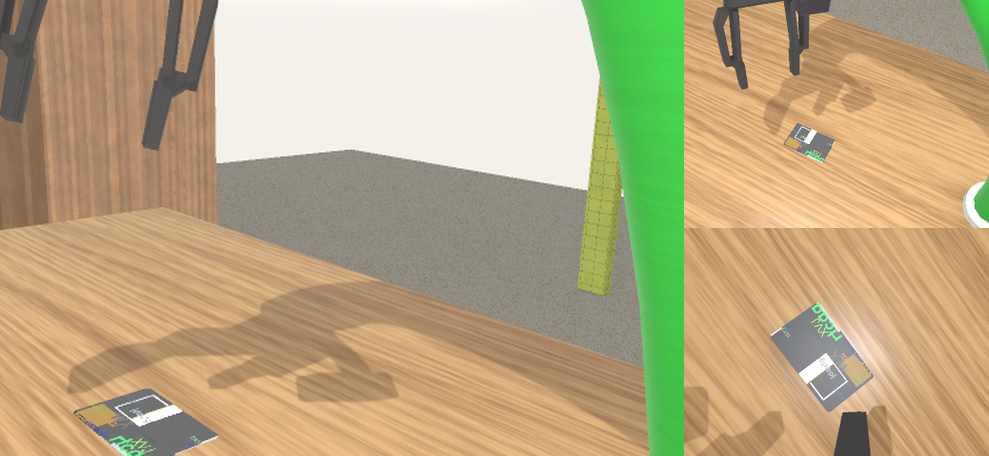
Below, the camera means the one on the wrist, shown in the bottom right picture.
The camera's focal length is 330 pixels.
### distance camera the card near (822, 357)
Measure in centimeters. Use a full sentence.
The range from the camera to the card near (822, 357) is 30.0 centimeters.

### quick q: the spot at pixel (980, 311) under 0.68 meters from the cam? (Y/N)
Y

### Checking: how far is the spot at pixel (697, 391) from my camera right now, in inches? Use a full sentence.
The estimated depth of the spot at pixel (697, 391) from the camera is 11.2 inches.

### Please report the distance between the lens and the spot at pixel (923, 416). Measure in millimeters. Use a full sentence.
The spot at pixel (923, 416) has a depth from the camera of 308 millimeters.

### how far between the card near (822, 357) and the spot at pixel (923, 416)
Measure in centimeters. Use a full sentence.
The estimated distance from the spot at pixel (923, 416) to the card near (822, 357) is 11.1 centimeters.

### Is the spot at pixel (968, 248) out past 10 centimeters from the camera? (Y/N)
Y

